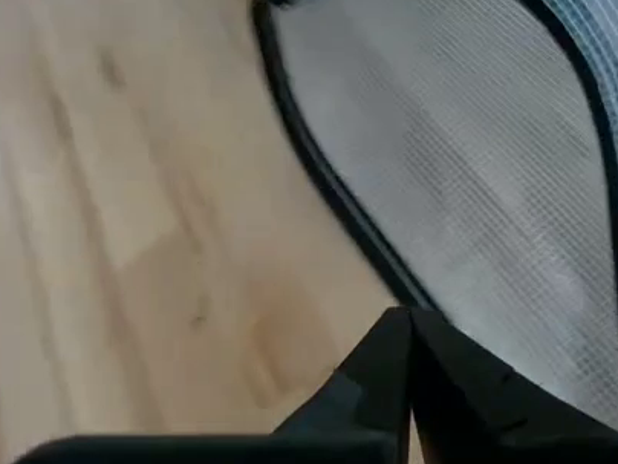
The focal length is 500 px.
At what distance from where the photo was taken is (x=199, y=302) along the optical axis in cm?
24.6

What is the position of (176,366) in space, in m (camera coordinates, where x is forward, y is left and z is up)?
(0.238, 0.061, -0.063)

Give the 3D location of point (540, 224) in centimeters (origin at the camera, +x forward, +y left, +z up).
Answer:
(19.2, -9.4, 0.3)

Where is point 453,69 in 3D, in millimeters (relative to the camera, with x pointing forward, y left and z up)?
(235, -70, 78)

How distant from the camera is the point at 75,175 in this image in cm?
31.4

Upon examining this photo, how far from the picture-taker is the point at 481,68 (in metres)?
0.23

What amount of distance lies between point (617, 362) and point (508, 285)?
47 mm

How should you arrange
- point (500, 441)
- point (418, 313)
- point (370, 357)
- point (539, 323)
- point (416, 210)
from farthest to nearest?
point (416, 210) > point (539, 323) > point (418, 313) > point (370, 357) > point (500, 441)

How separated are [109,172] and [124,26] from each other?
0.368 feet

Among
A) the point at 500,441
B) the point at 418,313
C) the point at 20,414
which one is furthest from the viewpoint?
the point at 20,414

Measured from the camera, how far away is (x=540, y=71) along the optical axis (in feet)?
0.71

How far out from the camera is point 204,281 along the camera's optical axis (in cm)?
24.9

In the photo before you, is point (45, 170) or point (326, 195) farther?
point (45, 170)

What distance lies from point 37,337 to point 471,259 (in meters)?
0.23

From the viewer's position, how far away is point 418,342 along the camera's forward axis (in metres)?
0.08

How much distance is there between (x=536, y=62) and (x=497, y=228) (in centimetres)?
8.4

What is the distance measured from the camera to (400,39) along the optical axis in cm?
25.5

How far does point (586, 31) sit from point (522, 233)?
0.336 feet

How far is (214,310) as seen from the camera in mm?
241

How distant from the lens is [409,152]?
229 millimetres

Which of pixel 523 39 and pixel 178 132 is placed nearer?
pixel 523 39

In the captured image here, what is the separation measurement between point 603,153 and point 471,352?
0.16 meters

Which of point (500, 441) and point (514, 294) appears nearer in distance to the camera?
point (500, 441)
